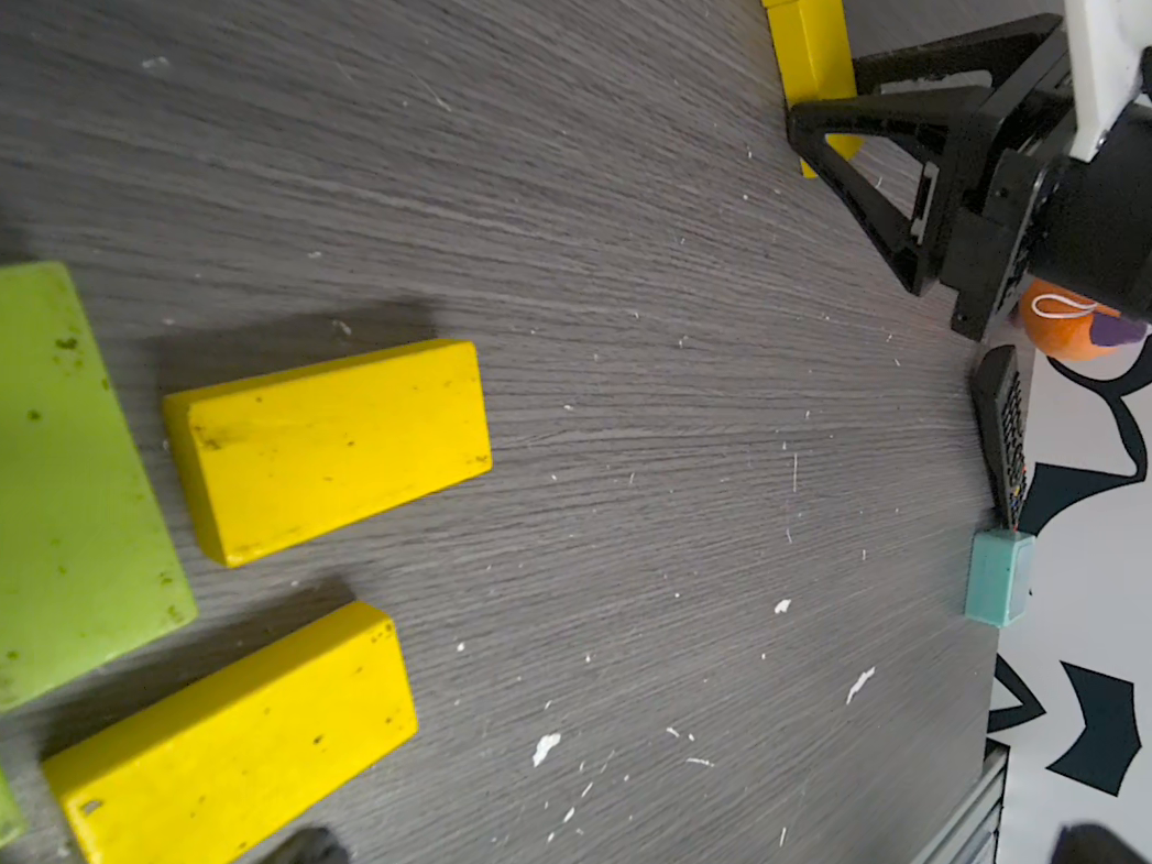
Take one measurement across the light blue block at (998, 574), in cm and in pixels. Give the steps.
True size: about 6.7 cm
Opposite edges: (993, 626), (1004, 530)
Size in the image = sqrt((1004 - 993)^2 + (626 - 530)^2) = 97 px
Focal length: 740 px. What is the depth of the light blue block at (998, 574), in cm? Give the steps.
Distance from the camera = focal length * true size / size in the image = 740 * 6.7 / 97 = 51.1 cm
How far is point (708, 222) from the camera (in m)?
0.257
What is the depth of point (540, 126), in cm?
19.6
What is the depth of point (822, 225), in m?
0.318
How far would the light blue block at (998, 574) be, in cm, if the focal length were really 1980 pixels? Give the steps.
Distance from the camera = focal length * true size / size in the image = 1980 * 6.7 / 97 = 136.8 cm
